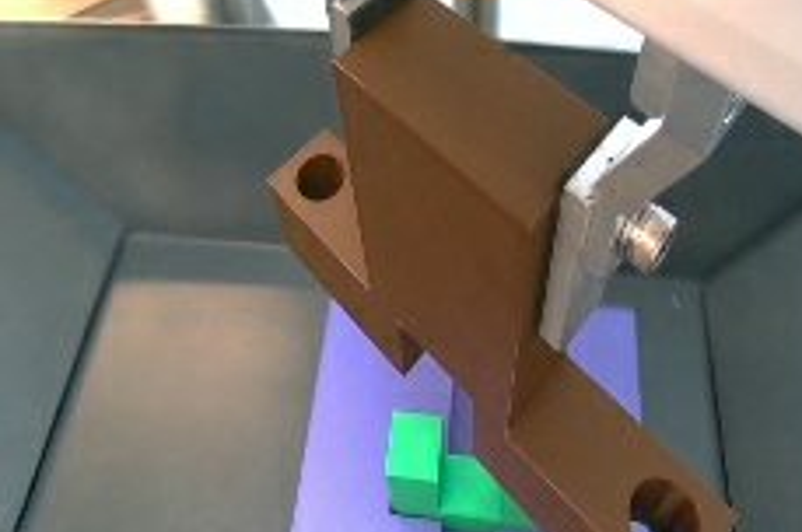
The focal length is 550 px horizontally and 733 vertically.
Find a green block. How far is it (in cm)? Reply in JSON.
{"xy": [415, 439], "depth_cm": 31.8}
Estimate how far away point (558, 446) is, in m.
0.16
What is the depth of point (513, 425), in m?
0.17
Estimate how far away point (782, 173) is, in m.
0.40
